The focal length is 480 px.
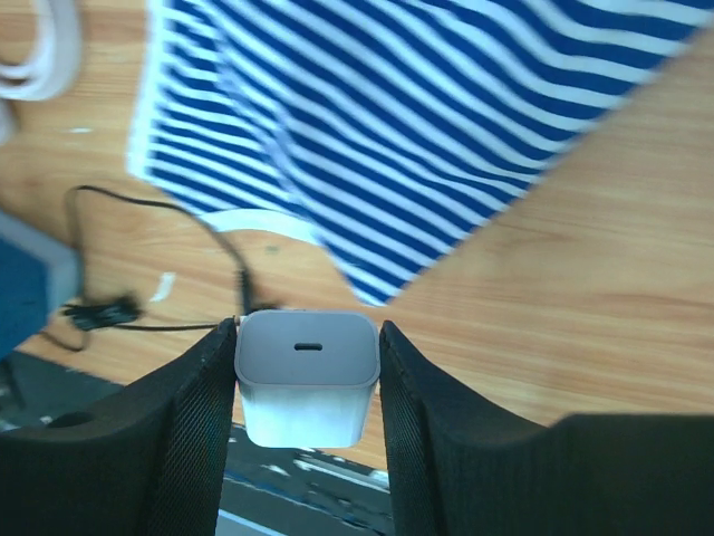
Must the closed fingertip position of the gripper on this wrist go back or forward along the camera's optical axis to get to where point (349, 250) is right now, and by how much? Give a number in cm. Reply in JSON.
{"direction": "forward", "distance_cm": 7.2}

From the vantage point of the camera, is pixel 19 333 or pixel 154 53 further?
pixel 19 333

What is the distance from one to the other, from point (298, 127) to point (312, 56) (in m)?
0.029

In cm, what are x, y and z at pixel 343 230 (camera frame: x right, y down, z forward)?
(-0.7, -1.7, 21.8)

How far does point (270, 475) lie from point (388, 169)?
0.274 metres

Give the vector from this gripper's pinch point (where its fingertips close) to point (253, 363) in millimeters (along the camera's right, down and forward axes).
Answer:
(-12, 6, -25)

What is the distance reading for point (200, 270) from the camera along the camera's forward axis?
28.9 cm

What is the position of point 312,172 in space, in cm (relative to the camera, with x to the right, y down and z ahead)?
(-2.0, -4.2, 21.1)

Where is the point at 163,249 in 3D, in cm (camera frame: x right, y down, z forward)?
(-12.0, -1.2, 29.1)

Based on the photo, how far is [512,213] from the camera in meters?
0.211

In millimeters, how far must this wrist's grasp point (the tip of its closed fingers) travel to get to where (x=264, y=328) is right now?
25

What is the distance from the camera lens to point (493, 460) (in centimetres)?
4.7

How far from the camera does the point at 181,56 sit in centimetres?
21.5

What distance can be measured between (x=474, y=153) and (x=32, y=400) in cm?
48.2

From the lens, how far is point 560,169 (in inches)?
7.70

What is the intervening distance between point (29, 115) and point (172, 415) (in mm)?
280

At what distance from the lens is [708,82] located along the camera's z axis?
0.549ft

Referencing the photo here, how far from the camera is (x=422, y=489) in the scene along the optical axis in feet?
0.250

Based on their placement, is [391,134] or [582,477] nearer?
[582,477]

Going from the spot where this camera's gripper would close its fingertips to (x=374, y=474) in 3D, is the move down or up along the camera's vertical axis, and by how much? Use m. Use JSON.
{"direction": "down", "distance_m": 0.122}

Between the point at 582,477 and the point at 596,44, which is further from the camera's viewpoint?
the point at 596,44

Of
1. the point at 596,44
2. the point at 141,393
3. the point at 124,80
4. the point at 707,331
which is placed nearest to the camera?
the point at 141,393

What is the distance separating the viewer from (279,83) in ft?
0.642

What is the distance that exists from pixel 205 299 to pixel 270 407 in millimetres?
184

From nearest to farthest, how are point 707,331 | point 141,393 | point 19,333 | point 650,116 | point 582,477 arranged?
point 582,477 → point 141,393 → point 650,116 → point 707,331 → point 19,333

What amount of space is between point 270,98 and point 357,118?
0.039 metres

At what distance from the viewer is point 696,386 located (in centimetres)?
22.2
